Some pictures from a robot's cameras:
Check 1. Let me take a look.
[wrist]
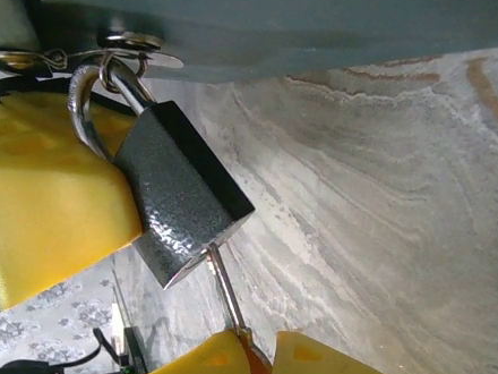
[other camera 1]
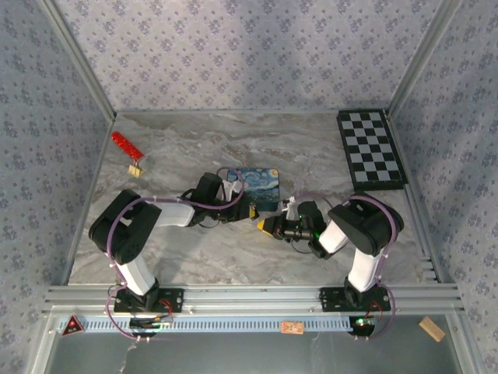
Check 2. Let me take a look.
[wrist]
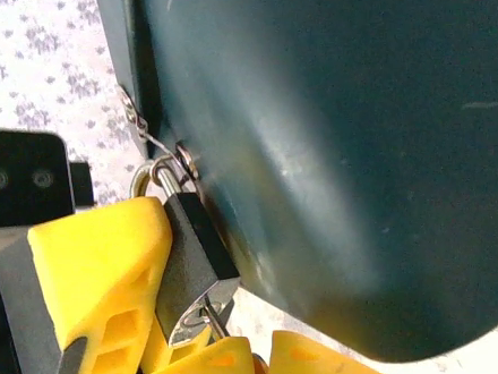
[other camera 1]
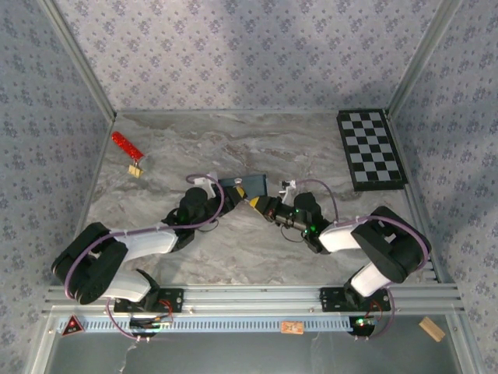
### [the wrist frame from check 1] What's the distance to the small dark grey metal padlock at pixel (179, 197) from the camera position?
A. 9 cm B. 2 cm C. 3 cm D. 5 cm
A.

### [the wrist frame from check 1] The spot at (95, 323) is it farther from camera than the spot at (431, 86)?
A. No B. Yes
B.

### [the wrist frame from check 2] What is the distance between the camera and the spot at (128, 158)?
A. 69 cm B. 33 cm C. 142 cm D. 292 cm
A.

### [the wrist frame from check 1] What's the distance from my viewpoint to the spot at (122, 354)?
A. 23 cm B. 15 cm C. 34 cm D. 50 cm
D.

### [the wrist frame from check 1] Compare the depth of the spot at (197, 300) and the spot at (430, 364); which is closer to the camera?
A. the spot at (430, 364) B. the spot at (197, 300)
A.

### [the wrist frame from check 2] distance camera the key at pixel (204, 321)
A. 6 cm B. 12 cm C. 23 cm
B.

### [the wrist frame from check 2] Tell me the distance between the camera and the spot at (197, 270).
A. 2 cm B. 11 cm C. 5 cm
B.

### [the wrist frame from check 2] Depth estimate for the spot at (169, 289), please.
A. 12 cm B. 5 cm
A.

